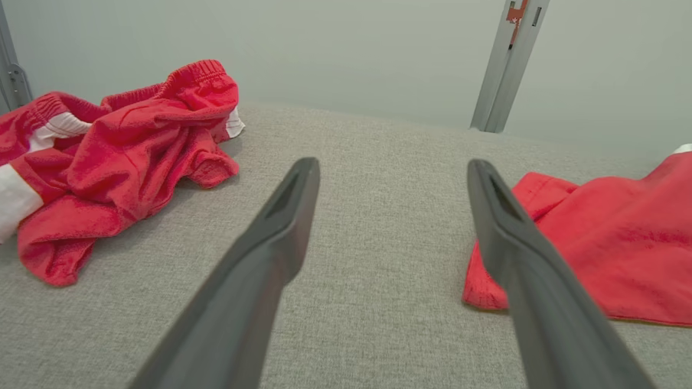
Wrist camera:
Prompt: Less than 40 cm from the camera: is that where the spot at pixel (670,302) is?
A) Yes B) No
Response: A

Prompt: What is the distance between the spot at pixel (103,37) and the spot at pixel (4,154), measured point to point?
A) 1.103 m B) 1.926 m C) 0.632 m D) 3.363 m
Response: C

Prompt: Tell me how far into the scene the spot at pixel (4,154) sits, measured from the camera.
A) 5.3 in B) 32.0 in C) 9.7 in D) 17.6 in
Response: C

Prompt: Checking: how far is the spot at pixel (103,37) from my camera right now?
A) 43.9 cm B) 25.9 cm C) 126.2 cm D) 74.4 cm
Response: D

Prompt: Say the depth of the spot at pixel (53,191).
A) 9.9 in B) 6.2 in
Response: A

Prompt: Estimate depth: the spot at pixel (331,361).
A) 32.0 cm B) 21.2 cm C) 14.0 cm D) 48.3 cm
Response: B

